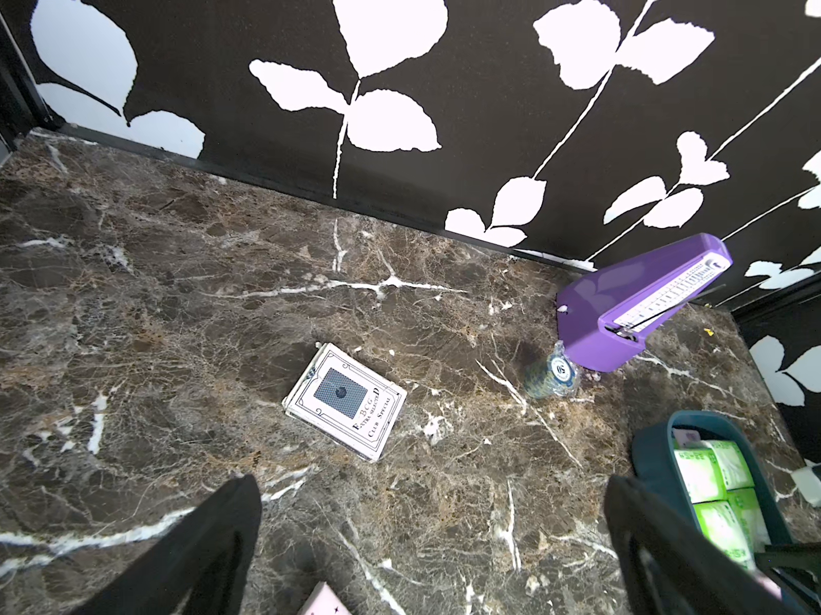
my fingertips and the storage box seen at (653, 453): how far apart (millimetres)? Leave out the unit. -> 420
How far should the hand move laterally to line up with the metronome seen at (643, 309) (millimetres)? Leave out the unit. Use signs: + is right. -> +247
Relative to where the hand is now, is the card pack seen at (344, 399) left or right? -> left
How far forward of the tool tip is the card pack seen at (344, 399), along the tool axis (millimetres)? Leave out the unit. -> 176
